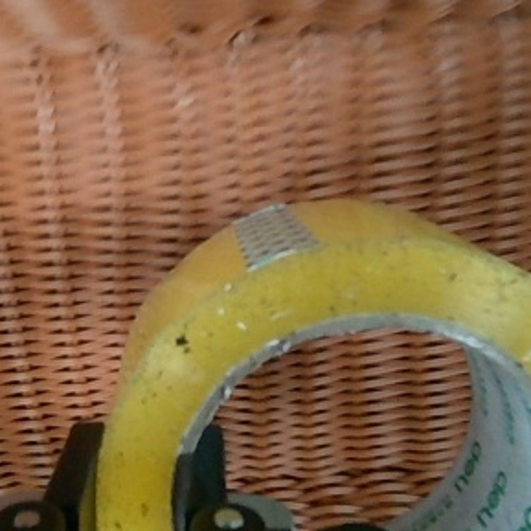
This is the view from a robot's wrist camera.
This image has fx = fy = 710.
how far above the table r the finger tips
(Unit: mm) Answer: Approx. 103 mm
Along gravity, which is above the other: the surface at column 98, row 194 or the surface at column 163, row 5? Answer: The surface at column 163, row 5
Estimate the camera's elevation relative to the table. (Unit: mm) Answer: Approx. 243 mm
